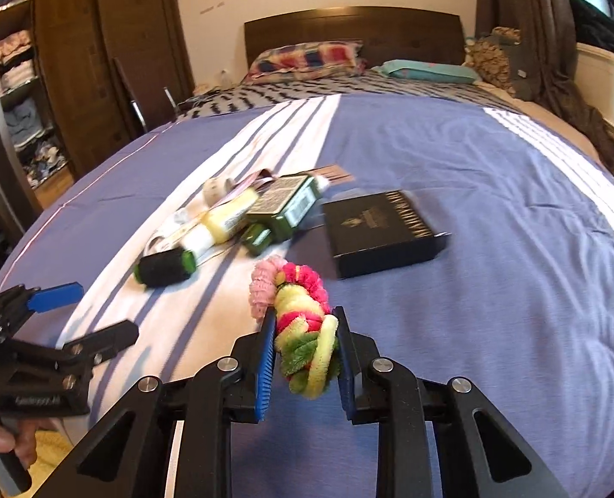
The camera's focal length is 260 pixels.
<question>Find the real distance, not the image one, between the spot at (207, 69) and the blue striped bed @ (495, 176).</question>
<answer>2131 millimetres</answer>
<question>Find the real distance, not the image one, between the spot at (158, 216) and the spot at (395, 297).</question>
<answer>281 millimetres</answer>
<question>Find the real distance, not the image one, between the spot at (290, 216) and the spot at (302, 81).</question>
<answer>1307 millimetres</answer>
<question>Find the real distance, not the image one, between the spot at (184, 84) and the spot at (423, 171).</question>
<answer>2119 millimetres</answer>
